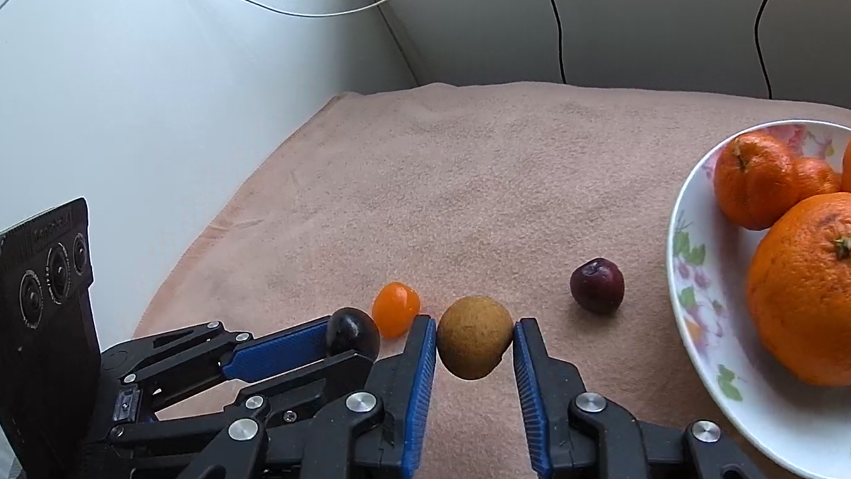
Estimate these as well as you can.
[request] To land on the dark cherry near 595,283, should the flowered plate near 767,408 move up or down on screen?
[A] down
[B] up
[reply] [B] up
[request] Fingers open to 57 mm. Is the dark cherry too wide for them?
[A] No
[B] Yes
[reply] [A] No
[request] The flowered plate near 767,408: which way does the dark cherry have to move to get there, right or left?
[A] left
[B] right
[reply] [B] right
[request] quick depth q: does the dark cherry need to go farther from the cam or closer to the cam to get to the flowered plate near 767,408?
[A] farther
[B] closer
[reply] [B] closer
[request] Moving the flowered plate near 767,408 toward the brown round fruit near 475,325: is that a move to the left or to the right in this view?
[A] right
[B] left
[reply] [B] left
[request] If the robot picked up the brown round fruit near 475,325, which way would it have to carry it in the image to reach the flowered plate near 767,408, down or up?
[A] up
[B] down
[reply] [B] down
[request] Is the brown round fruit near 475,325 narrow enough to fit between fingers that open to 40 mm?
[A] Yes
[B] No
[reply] [A] Yes
